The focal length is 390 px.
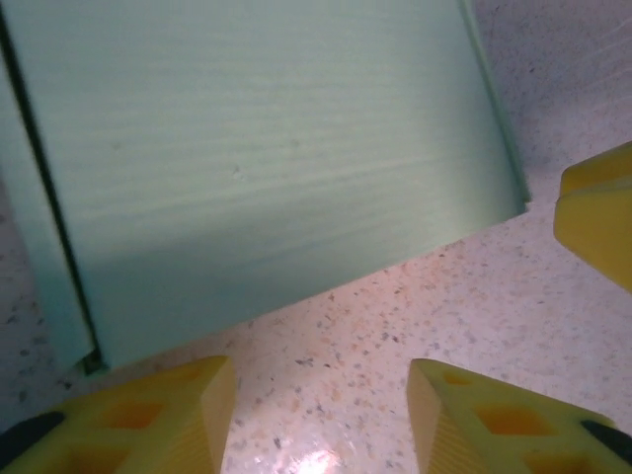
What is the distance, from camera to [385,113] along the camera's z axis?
0.365ft

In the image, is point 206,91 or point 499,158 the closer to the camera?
point 206,91

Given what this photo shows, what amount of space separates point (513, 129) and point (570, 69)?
4.35 inches

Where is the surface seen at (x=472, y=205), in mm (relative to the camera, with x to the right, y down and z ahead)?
(51, -10, 124)

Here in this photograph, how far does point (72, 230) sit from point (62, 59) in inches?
1.27

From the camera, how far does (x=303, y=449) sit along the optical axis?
0.126 metres

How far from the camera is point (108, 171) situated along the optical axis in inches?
2.77

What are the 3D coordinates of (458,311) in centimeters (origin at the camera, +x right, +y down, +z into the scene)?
(6.6, 3.5, 17.6)

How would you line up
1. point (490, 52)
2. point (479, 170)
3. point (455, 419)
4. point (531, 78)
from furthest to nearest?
point (531, 78), point (490, 52), point (479, 170), point (455, 419)

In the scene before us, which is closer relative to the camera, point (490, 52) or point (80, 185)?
point (80, 185)

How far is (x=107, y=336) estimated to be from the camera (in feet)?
0.214

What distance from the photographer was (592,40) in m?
0.317

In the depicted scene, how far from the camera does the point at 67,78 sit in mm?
70

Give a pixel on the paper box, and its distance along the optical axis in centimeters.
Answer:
(267, 148), 8.9 centimeters

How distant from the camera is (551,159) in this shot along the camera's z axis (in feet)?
0.811

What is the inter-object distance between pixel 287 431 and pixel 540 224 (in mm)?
190

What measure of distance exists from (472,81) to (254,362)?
12.3 centimetres

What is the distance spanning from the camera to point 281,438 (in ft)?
0.401
